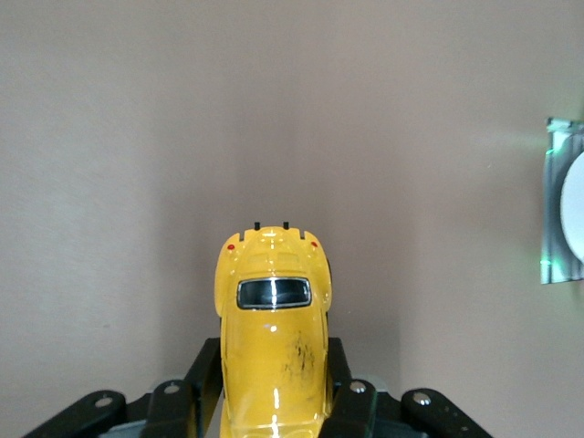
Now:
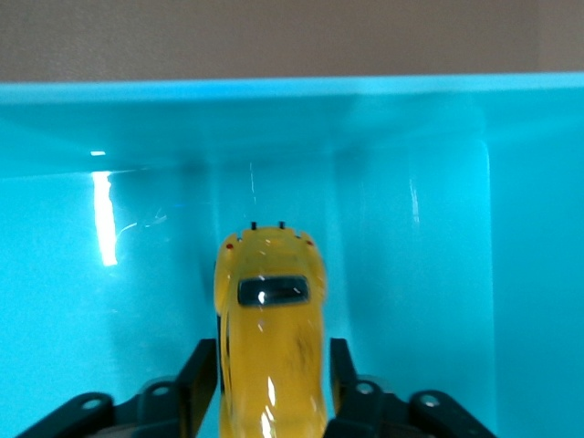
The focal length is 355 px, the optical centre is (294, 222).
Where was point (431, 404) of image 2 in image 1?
on the gripper
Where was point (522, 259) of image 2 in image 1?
out of view
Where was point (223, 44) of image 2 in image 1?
hidden
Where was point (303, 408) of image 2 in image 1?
moved
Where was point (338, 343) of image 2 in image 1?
on the gripper
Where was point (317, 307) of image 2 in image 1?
moved
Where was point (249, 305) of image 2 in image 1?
moved
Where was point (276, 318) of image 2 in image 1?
moved
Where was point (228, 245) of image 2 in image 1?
moved
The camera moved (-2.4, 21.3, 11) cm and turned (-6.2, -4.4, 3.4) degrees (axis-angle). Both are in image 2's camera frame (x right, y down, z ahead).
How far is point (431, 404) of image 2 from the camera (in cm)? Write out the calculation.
Match in image 1: it moves with the camera, so can't triangulate
Depth by eye ≈ 10.3 cm
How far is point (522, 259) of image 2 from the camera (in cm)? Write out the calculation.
Match in image 1: out of view, so can't triangulate
Depth by eye ≈ 21.0 cm
